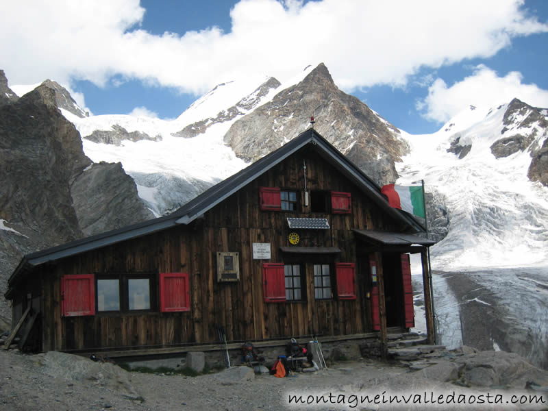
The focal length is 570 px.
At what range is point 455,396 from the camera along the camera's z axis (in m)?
10.6

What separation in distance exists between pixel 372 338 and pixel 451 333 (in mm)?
21106

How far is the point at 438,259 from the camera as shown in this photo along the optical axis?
63656mm

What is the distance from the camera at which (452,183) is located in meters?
78.6

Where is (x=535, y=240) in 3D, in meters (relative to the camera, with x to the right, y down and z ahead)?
(29.16, 3.94, 63.97)

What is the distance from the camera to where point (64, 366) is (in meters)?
10.8

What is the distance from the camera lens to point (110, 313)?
13336 millimetres

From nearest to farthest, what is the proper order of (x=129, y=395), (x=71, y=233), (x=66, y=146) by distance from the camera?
(x=129, y=395) < (x=71, y=233) < (x=66, y=146)

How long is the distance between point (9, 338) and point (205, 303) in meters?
4.56

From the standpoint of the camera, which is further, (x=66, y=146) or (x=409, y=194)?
(x=66, y=146)

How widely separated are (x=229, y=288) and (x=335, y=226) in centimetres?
388

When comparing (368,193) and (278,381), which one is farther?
(368,193)

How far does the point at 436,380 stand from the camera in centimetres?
1156

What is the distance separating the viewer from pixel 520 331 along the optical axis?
33.7 metres

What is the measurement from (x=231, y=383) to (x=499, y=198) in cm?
6668

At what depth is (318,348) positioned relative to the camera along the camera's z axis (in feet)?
50.5

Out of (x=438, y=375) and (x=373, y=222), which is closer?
(x=438, y=375)

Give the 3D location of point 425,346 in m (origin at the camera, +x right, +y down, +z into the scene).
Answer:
(4.21, 3.91, 15.91)

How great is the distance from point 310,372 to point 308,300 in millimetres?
2159

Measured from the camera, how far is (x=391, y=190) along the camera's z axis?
1700 cm

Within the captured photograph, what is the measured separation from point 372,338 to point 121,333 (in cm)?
730

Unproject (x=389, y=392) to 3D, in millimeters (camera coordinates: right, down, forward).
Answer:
(2097, 3391, 10414)

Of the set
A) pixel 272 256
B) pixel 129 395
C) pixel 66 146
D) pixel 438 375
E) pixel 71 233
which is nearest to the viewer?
pixel 129 395
